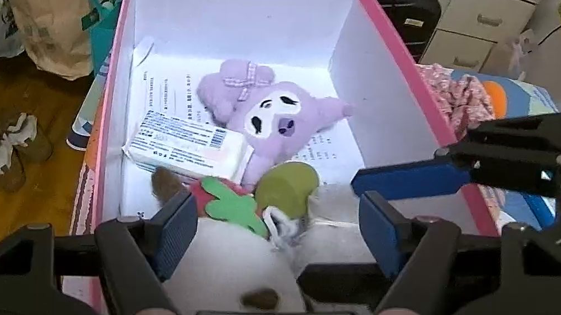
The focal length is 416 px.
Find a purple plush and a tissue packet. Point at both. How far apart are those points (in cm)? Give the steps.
Purple plush: pixel (281, 122), depth: about 31.6 cm
Tissue packet: pixel (186, 144), depth: about 29.0 cm
Gap in the image plane: about 6.9 cm
Depth gap = 31.6 - 29.0 = 2.6 cm
Total distance = sqrt(gap in the image plane^2 + depth gap^2) = sqrt(6.9^2 + 2.6^2) = 7.4 cm
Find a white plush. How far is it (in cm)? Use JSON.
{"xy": [225, 277], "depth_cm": 19.2}
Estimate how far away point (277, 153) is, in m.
0.309
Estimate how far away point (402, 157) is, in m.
0.290
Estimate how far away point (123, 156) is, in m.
0.293
